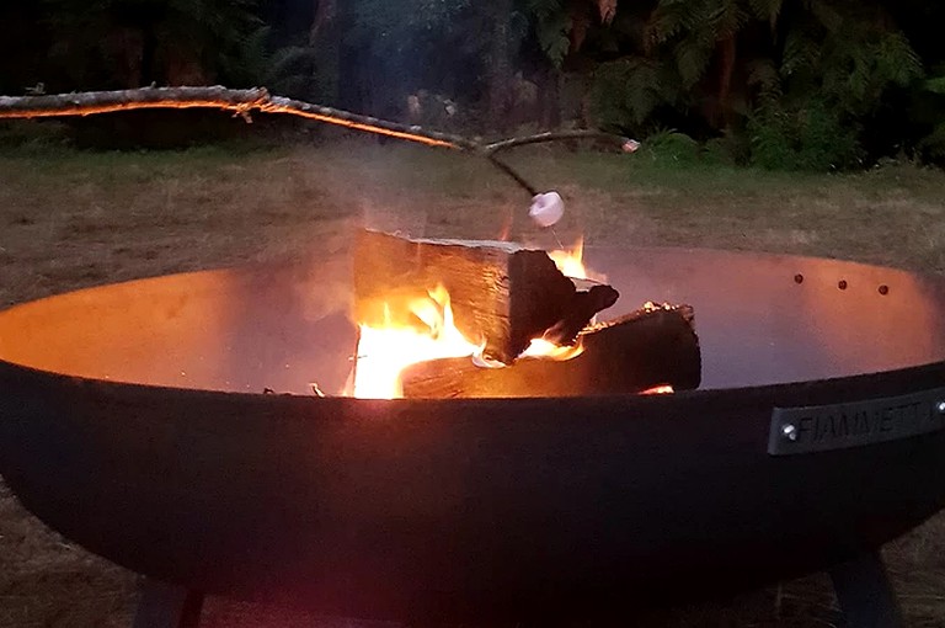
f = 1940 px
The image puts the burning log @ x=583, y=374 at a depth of 5.3 feet.
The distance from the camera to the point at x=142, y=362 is 5.7 feet.
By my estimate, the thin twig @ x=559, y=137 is 5.5 feet from the camera.
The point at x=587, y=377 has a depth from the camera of 5.3 feet.
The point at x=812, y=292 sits 6.0 feet from the camera.
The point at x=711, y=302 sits 6.2 feet from the camera.
